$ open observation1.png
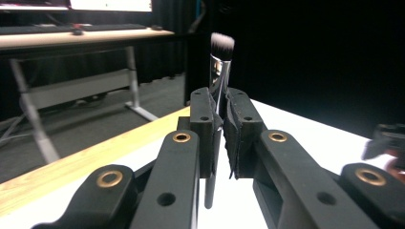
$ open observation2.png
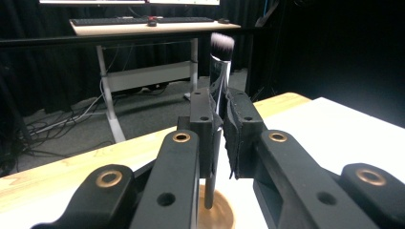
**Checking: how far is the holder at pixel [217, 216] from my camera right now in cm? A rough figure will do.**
19

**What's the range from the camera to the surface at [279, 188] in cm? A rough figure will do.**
6

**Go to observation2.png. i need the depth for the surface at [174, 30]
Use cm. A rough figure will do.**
113

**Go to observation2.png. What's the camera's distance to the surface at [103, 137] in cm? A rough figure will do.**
153

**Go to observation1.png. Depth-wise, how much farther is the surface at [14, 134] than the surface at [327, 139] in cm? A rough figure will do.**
109

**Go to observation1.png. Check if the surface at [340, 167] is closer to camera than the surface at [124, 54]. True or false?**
True

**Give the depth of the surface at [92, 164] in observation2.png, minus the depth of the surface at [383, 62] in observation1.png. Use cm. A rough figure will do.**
-42

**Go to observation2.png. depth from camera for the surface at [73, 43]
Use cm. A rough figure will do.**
85

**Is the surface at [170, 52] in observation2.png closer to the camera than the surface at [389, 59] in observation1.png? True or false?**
False

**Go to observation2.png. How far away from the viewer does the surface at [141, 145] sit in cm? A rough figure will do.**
41

